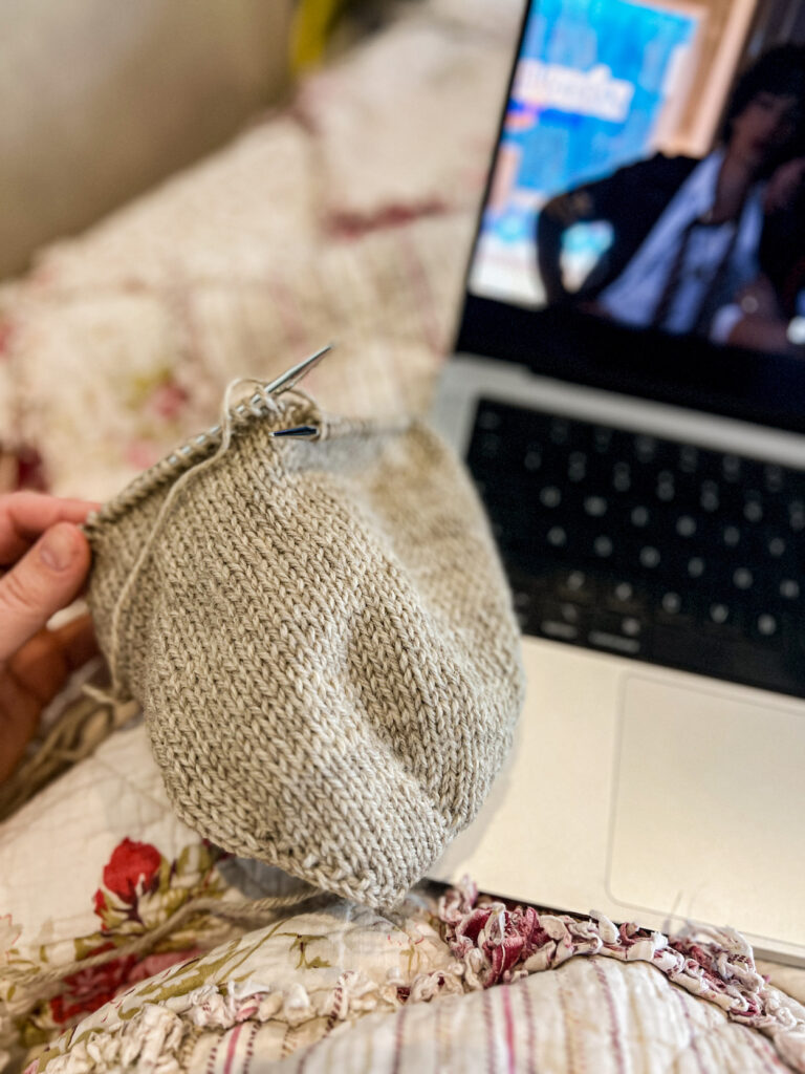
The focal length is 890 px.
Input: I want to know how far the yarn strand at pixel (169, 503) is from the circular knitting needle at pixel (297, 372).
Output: Around 61 mm.
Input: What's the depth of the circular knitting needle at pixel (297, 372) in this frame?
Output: I'd say 300 mm.
